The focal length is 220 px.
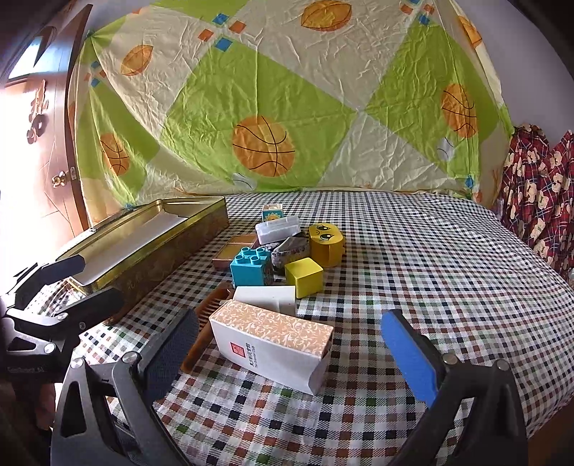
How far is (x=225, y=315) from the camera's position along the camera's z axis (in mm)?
136

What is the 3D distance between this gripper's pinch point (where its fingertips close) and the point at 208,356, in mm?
84

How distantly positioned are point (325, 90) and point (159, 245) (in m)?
0.476

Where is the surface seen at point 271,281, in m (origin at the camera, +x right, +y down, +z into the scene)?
(-0.019, 0.036, 0.226)

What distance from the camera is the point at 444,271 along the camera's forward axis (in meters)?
0.224

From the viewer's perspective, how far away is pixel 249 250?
21.5cm

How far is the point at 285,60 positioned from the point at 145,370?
593mm

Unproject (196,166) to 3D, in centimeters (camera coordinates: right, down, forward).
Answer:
(-26.1, -22.4, 55.0)

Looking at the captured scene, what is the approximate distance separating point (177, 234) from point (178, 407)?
21.4cm

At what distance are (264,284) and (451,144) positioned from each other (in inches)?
23.41

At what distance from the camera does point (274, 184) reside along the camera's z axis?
1.816ft

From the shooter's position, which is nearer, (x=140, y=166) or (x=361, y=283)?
(x=361, y=283)

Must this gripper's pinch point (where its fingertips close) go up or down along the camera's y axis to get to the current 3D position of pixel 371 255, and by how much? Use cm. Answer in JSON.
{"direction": "up", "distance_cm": 2.6}

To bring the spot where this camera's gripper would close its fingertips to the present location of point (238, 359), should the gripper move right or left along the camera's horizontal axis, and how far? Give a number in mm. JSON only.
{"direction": "left", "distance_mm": 37}

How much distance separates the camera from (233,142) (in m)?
0.494

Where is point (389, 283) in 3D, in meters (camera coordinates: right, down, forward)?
(0.107, 0.039, 0.217)

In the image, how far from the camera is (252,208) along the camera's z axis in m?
0.472

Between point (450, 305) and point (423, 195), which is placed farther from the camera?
point (423, 195)

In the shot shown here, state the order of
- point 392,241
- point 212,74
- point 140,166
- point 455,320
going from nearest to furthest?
point 455,320
point 392,241
point 212,74
point 140,166

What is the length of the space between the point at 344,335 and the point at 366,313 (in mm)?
33

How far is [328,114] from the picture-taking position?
0.447 metres

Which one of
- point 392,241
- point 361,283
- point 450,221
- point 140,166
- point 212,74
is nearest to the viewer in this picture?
point 361,283

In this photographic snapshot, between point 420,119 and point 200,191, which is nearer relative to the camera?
point 420,119

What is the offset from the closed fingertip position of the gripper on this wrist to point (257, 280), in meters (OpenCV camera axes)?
(-0.030, -0.006, 0.071)

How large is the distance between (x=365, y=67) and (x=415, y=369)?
0.588 metres

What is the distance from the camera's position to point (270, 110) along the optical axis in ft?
1.484

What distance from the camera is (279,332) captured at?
4.81 inches
